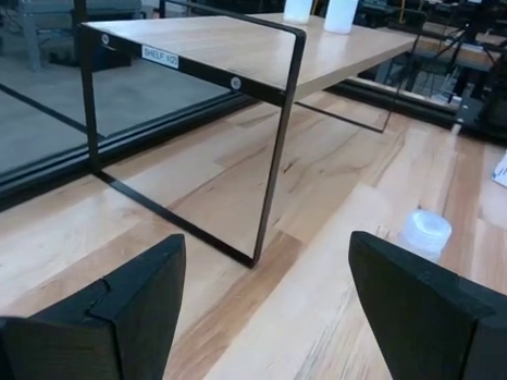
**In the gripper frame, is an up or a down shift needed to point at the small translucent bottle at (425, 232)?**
down

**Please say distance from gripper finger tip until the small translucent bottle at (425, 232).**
205 mm

